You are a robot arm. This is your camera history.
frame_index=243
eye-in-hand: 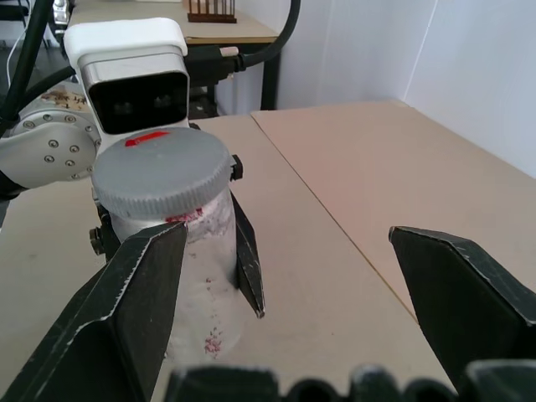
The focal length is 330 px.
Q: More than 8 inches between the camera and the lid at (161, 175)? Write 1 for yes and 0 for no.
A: 0
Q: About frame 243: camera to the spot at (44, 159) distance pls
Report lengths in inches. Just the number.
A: 8.2
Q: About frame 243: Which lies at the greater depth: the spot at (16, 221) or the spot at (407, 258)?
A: spot at (16, 221)
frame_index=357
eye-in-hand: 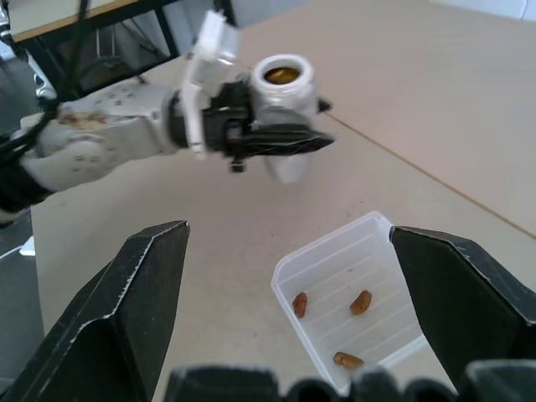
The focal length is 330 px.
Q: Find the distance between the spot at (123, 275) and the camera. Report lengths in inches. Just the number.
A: 2.6
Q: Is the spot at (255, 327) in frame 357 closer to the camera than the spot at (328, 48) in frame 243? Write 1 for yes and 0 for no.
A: 1
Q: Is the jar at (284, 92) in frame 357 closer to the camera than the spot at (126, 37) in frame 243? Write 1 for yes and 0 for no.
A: 0
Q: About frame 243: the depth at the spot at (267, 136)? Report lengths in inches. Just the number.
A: 24.0
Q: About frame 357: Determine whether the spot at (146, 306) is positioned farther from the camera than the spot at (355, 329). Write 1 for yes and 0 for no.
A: 0
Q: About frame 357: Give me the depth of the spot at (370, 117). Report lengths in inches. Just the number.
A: 16.8
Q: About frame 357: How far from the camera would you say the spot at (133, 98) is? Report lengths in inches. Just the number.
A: 11.0
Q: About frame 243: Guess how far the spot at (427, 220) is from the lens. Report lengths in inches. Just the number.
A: 17.6
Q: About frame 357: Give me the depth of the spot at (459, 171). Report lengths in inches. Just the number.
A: 13.4
